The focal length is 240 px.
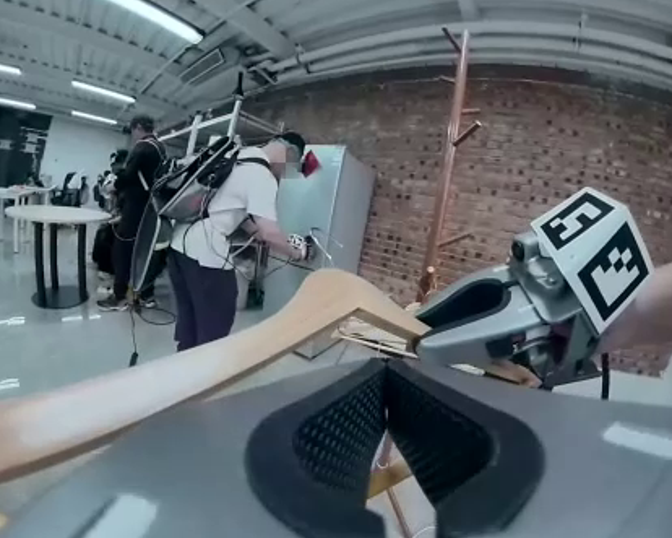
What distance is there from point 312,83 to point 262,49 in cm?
78.9

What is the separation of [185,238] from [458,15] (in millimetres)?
2516

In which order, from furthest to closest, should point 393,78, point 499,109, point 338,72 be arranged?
point 338,72
point 393,78
point 499,109

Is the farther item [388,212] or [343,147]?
[388,212]

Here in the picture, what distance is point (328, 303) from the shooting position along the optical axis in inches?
6.97

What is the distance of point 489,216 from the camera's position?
1.487 m

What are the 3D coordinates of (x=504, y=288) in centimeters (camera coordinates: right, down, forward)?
(14.5, 2.1, 18.5)

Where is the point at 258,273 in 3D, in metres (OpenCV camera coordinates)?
(-0.849, 0.061, 2.726)

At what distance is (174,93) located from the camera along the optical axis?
140.06 inches

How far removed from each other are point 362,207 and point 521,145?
4.265 feet

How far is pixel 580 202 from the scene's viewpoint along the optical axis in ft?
0.418

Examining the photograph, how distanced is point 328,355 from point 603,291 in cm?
191.7

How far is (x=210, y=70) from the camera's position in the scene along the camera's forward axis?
237.5 cm

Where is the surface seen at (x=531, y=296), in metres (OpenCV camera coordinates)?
(0.143, 0.025, 0.148)

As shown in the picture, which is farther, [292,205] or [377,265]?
[377,265]

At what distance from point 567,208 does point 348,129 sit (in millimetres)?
2347

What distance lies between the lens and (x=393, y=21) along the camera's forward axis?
59.24 inches

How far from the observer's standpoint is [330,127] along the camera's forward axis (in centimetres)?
222.3

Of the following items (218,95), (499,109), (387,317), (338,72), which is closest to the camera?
(387,317)

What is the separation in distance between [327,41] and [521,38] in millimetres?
1955

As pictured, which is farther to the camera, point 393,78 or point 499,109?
point 393,78

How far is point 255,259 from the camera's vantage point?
2768 millimetres

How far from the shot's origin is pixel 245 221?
1243mm
